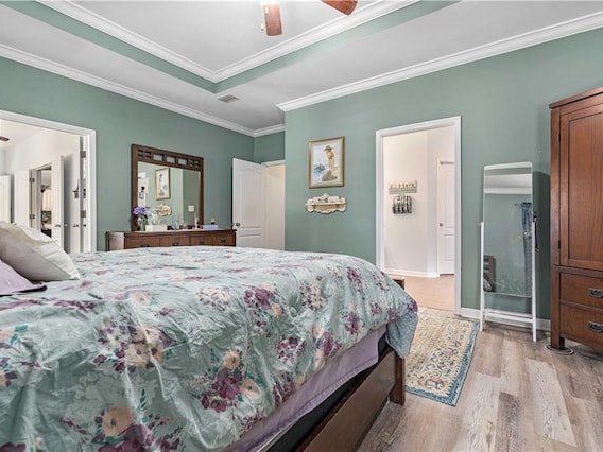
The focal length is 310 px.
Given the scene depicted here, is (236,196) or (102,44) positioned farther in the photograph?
(236,196)

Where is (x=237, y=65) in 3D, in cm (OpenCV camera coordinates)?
(-77, -193, 378)

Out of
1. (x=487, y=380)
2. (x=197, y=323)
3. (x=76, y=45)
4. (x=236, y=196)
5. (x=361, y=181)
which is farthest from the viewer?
(x=236, y=196)

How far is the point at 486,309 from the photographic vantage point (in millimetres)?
3146

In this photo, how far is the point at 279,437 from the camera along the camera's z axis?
0.92m

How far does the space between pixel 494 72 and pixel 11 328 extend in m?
3.94

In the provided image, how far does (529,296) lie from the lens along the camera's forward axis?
2859mm

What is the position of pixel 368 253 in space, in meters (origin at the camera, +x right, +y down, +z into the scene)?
(0.84, 0.34, 3.90)

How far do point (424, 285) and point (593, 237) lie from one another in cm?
283

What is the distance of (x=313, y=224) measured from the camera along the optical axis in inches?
174

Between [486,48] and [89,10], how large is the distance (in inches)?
147

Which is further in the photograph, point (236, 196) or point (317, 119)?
point (236, 196)

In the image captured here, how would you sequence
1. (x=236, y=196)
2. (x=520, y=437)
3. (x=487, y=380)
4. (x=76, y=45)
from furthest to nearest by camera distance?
(x=236, y=196)
(x=76, y=45)
(x=487, y=380)
(x=520, y=437)

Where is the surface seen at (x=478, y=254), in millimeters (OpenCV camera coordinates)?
(1810, 288, 3200)

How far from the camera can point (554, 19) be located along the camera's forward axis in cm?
271

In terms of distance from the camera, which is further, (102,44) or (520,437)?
(102,44)

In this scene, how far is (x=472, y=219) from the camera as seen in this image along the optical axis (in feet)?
10.6

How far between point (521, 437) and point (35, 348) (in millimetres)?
1927

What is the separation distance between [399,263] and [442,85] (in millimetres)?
3514

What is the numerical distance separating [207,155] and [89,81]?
1.78 m

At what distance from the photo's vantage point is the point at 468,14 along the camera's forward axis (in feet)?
8.58

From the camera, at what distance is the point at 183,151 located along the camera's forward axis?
4.73 metres

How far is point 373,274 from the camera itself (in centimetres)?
157
